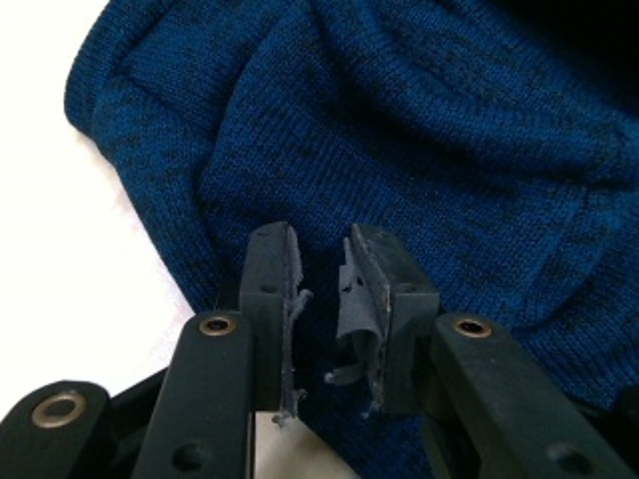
depth offset pixel (4, 310) relative to pixel (192, 420) = 5.8 centimetres
depth of pixel (316, 318) = 9.9 centimetres
pixel (164, 124) z-depth = 11.9 centimetres
lens-to-pixel (86, 308) distance = 11.1 centimetres
pixel (192, 420) distance from pixel (82, 160) = 10.0 centimetres
